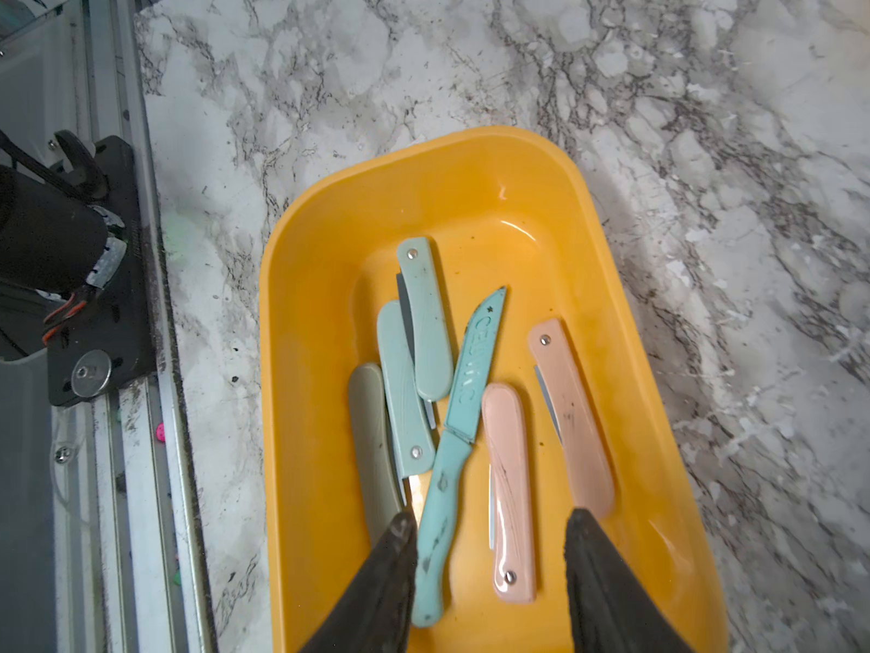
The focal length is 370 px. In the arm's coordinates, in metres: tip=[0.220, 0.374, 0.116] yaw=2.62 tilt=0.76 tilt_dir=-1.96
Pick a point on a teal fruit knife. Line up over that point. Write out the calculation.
Teal fruit knife: at (446, 469)
Spot straight below the gripper: (506, 488)
Gap right in the image: about -0.032 m
Gap up in the image: about 0.008 m
Image right, in the arm's axes = (cos(yaw), sin(yaw)) = (cos(2.62), sin(2.62)) = (-0.867, 0.498)
Image up, in the arm's axes = (-sin(yaw), cos(yaw)) = (-0.498, -0.867)
Move = gap right * image right + gap up * image up = -0.032 * (-0.867, 0.498) + 0.008 * (-0.498, -0.867) = (0.024, -0.023) m
New position = tip + move = (0.220, 0.374) + (0.024, -0.023) = (0.244, 0.351) m
Length of the move = sqrt(0.024^2 + (-0.023)^2) = 0.033 m
Already lined up (within 0.02 m)? 0.033 >= 0.02, so no
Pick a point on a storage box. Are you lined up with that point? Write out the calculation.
Storage box: at (308, 272)
Spot straight below the gripper: (506, 488)
Gap right in the image: about -0.111 m
Gap up in the image: about 0.106 m
Image right, in the arm's axes = (cos(yaw), sin(yaw)) = (cos(2.62), sin(2.62)) = (-0.867, 0.498)
Image up, in the arm's axes = (-sin(yaw), cos(yaw)) = (-0.498, -0.867)
Move = gap right * image right + gap up * image up = -0.111 * (-0.867, 0.498) + 0.106 * (-0.498, -0.867) = (0.043, -0.147) m
New position = tip + move = (0.220, 0.374) + (0.043, -0.147) = (0.263, 0.227) m
Length of the move = sqrt(0.043^2 + (-0.147)^2) = 0.153 m
Lined up (within 0.02 m)? 0.153 >= 0.02, so no
